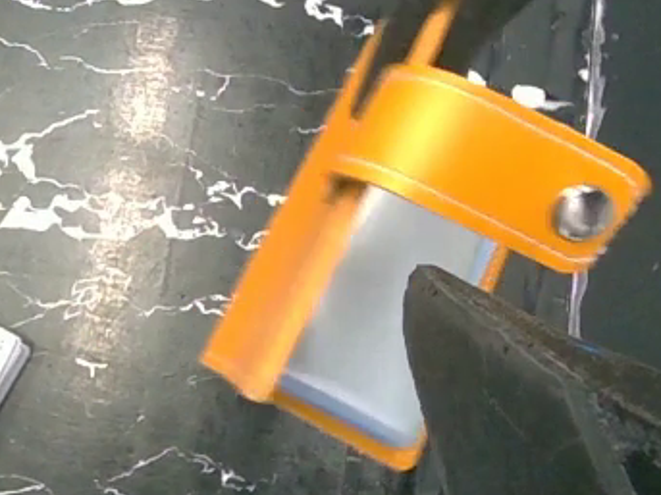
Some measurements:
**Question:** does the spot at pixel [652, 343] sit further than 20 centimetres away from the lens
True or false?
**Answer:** true

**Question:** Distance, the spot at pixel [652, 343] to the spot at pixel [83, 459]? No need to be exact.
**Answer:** I get 28 centimetres.

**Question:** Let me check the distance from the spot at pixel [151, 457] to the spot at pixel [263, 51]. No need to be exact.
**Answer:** They're about 22 centimetres apart.

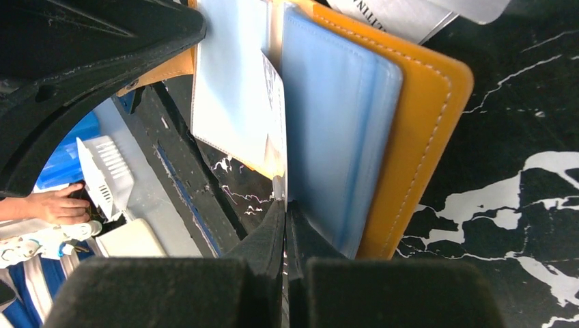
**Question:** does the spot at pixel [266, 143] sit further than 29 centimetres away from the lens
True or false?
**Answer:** false

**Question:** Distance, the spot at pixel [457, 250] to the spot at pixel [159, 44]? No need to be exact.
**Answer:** I get 16 centimetres.

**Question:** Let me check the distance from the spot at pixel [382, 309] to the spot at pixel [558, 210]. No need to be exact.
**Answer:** They're about 9 centimetres apart.

